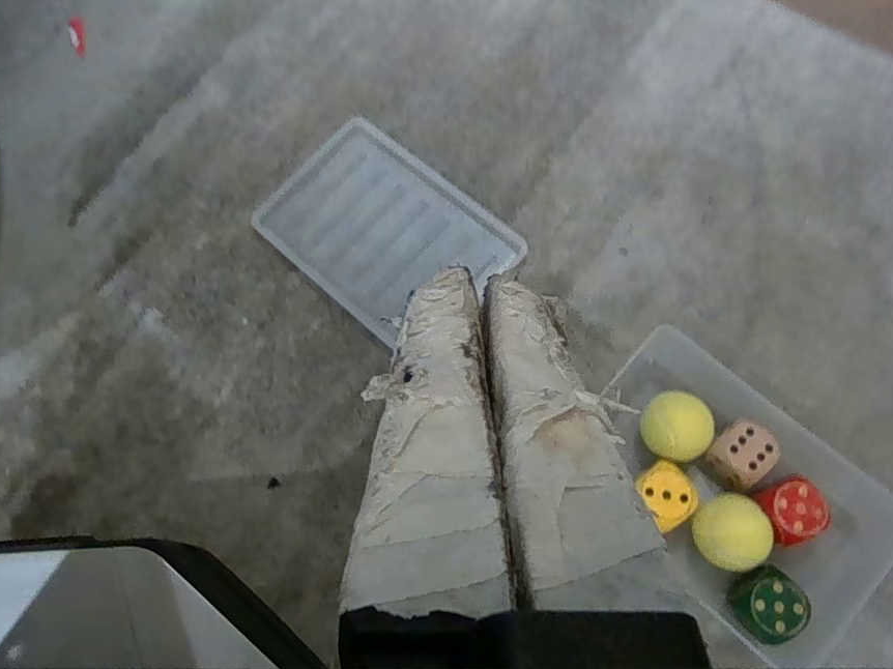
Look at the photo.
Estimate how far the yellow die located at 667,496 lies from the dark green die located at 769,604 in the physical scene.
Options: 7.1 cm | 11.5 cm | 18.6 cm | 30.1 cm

11.5 cm

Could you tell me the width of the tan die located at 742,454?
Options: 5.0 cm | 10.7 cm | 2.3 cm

5.0 cm

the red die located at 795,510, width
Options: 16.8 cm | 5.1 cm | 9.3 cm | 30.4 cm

5.1 cm

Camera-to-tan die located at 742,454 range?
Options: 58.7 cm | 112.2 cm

58.7 cm

